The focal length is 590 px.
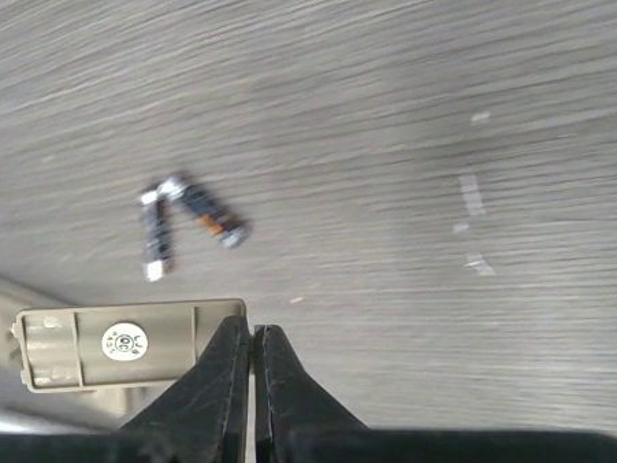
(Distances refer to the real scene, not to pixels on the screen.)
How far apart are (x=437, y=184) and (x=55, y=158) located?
0.621 feet

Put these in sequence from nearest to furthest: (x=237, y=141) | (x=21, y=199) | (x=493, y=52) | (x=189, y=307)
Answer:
1. (x=189, y=307)
2. (x=493, y=52)
3. (x=237, y=141)
4. (x=21, y=199)

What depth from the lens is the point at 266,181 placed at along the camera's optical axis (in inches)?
9.50

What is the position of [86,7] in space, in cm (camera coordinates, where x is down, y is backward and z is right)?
(-9.7, -25.5, -9.7)

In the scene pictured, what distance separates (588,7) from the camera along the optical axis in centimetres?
17.8

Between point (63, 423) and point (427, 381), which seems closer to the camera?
point (427, 381)

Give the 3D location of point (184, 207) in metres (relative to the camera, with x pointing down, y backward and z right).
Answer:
(-0.011, -0.262, -0.056)

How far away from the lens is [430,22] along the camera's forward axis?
7.76 inches

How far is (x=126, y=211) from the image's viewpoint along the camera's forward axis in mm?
279

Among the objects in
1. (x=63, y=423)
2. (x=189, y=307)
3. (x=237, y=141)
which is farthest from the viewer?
(x=63, y=423)

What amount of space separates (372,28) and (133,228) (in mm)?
146

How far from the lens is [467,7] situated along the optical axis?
192 millimetres

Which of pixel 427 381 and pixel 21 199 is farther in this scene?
pixel 21 199

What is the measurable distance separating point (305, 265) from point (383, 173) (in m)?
0.052

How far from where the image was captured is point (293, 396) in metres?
0.090

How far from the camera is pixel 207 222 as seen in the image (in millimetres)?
248

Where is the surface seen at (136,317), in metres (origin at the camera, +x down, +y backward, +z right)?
(0.021, -0.138, -0.041)

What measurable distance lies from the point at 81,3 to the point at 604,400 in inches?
10.22

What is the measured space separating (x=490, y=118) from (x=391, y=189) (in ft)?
0.136

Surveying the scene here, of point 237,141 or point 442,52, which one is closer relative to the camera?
point 442,52

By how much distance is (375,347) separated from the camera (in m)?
0.241

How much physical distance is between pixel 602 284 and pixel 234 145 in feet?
0.470

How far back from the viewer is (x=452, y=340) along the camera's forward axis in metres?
0.226
